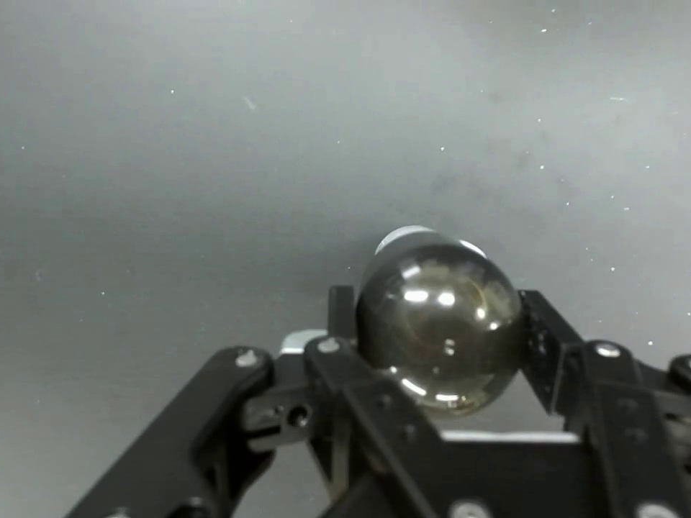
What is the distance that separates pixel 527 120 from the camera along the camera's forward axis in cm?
34.4

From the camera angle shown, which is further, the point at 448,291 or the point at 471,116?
the point at 471,116

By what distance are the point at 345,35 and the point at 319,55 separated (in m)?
0.021

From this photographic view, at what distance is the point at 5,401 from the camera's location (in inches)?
15.17

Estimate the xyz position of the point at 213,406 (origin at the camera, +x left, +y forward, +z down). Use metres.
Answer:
(0.025, 0.099, 0.028)

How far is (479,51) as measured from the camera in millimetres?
340

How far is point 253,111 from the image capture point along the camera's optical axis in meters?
0.352

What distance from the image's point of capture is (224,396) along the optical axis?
0.103 metres

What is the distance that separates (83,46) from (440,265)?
12.41 inches

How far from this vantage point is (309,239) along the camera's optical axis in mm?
359

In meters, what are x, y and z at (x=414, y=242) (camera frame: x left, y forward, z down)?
(-0.024, 0.182, -0.006)

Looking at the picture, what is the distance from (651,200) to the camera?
34.5cm

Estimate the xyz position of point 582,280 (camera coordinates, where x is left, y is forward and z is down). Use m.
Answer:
(-0.158, 0.354, 0.014)

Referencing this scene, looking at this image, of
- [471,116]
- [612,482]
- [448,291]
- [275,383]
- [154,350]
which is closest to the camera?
[612,482]

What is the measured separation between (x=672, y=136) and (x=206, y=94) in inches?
11.95

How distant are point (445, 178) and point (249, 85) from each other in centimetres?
14.4

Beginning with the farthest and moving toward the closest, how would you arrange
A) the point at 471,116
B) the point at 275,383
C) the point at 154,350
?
the point at 154,350 → the point at 471,116 → the point at 275,383

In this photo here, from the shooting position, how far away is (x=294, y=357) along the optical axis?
0.127 m

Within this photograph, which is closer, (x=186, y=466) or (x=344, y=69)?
(x=186, y=466)

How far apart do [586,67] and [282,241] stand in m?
0.227

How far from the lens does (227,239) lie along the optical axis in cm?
36.2

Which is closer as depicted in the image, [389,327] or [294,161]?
[389,327]

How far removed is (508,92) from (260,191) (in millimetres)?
174
